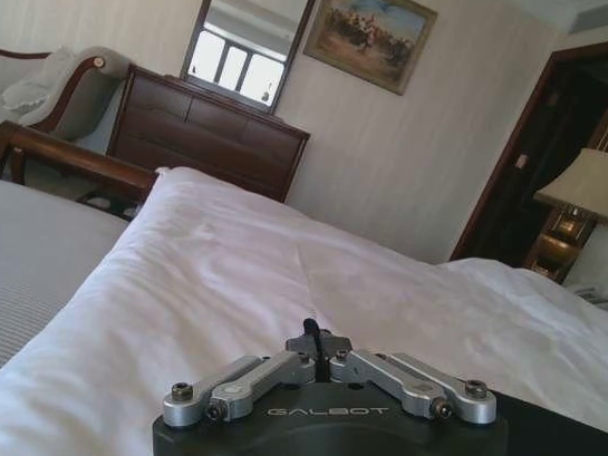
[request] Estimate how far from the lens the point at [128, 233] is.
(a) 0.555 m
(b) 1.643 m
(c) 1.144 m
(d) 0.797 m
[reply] (d)
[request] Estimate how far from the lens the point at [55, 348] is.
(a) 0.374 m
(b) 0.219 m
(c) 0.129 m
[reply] (a)
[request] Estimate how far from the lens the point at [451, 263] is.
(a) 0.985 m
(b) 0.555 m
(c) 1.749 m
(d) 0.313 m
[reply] (c)
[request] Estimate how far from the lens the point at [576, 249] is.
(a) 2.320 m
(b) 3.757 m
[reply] (a)
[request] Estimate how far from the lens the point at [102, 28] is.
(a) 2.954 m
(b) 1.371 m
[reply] (a)
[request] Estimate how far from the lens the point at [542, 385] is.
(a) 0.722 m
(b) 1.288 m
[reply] (a)
